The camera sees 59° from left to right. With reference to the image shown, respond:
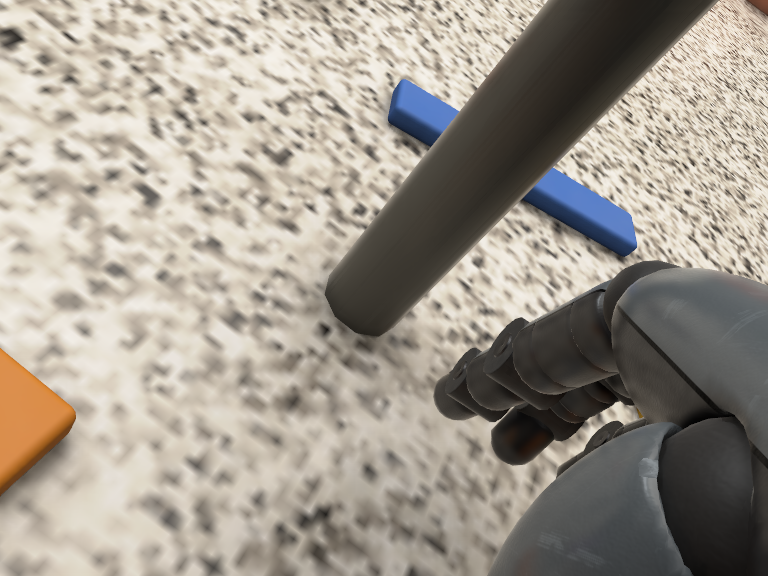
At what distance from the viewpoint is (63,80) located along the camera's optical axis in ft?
0.819

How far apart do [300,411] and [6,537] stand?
0.089 m

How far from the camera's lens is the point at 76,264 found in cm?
21.0

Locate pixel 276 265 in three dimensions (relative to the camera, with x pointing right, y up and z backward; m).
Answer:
(-0.040, 0.008, -0.252)

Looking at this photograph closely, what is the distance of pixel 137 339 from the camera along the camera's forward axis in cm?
20.6

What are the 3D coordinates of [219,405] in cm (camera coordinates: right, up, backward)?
(-5.0, -3.6, -20.8)

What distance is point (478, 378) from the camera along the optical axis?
7.18 inches

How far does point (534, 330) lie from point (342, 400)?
0.093 metres

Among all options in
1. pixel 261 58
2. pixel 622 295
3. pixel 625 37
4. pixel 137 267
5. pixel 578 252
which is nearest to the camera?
pixel 622 295

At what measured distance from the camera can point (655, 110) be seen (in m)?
0.565

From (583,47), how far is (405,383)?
0.133 m

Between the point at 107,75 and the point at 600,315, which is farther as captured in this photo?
the point at 107,75

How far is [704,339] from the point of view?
94mm

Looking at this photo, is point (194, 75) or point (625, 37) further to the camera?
point (194, 75)

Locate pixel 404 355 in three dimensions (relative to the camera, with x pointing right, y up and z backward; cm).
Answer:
(0.8, -2.6, -26.0)

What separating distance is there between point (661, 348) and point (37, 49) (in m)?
0.245

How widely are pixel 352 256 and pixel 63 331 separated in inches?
3.80

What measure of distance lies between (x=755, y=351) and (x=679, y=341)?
0.014 meters

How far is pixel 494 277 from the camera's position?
0.317 meters

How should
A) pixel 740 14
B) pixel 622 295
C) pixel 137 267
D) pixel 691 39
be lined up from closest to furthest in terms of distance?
pixel 622 295
pixel 137 267
pixel 691 39
pixel 740 14

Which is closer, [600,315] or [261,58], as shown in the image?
[600,315]

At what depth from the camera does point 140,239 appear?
227mm

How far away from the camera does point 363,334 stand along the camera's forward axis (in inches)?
10.03
